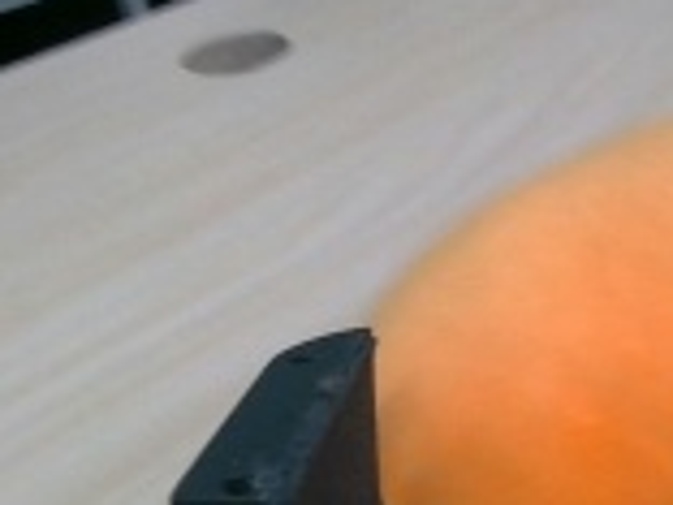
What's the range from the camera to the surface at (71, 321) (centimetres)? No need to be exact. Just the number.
30
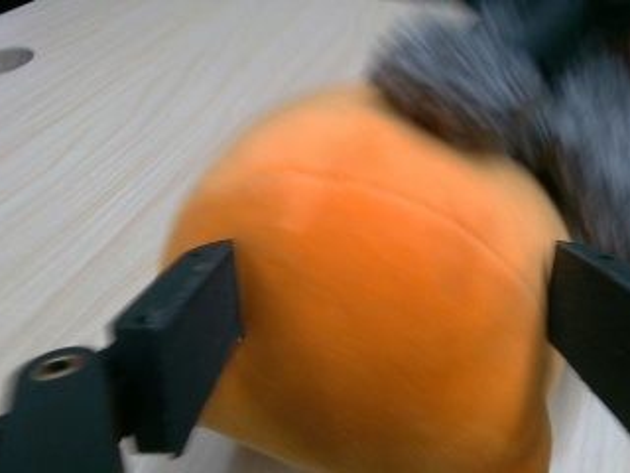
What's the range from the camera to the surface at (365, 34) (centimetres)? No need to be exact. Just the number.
38
